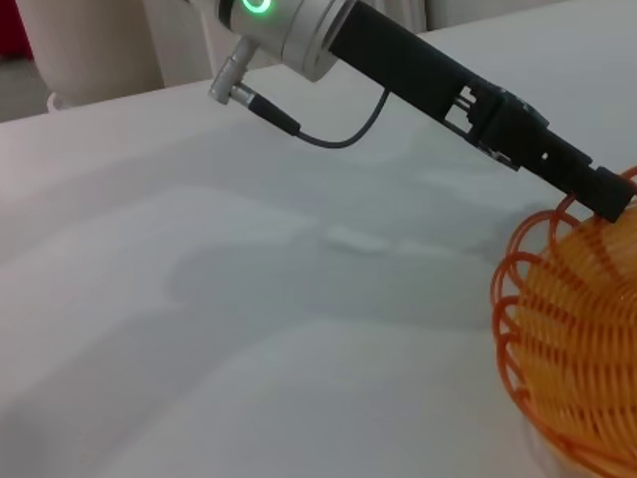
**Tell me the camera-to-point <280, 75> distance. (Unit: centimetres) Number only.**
71

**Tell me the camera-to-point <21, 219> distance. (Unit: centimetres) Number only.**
57

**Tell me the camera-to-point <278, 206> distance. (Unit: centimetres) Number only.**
54

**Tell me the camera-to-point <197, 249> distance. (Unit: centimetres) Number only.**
51

